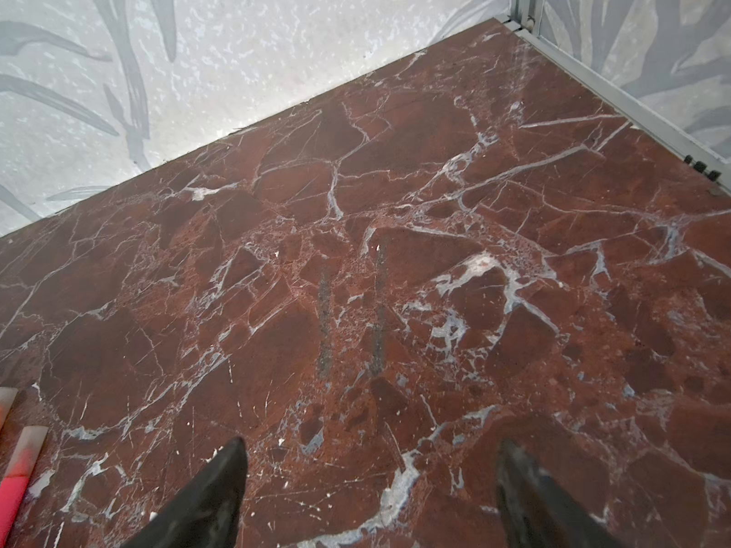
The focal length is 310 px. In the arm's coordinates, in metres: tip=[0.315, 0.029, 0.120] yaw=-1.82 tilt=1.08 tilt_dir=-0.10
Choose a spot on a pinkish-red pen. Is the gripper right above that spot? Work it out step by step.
Pinkish-red pen: at (11, 492)
Going straight down, the gripper lands at: (416, 474)
Error right in the picture ~ -0.310 m
Error up in the picture ~ -0.005 m
Picture right, in the arm's axes = (cos(yaw), sin(yaw)) = (cos(-1.82), sin(-1.82)) = (-0.247, -0.969)
Picture up, in the arm's axes = (-sin(yaw), cos(yaw)) = (0.969, -0.247)
Move = error right * picture right + error up * picture up = -0.310 * (-0.247, -0.969) + (-0.005) * (0.969, -0.247) = (0.072, 0.302) m
New position = tip + move = (0.315, 0.029) + (0.072, 0.302) = (0.387, 0.331) m
Distance to move = sqrt(0.072**2 + 0.302**2) = 0.310 m
Lined up (within 0.02 m)? 0.310 >= 0.02, so no
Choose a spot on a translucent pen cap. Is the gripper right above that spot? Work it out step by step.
Translucent pen cap: at (23, 459)
Going straight down, the gripper lands at: (416, 474)
Error right in the picture ~ -0.316 m
Error up in the picture ~ 0.017 m
Picture right, in the arm's axes = (cos(yaw), sin(yaw)) = (cos(-1.82), sin(-1.82)) = (-0.247, -0.969)
Picture up, in the arm's axes = (-sin(yaw), cos(yaw)) = (0.969, -0.247)
Move = error right * picture right + error up * picture up = -0.316 * (-0.247, -0.969) + 0.017 * (0.969, -0.247) = (0.095, 0.302) m
New position = tip + move = (0.315, 0.029) + (0.095, 0.302) = (0.410, 0.331) m
Distance to move = sqrt(0.095**2 + 0.302**2) = 0.317 m
Lined up (within 0.02 m)? 0.317 >= 0.02, so no
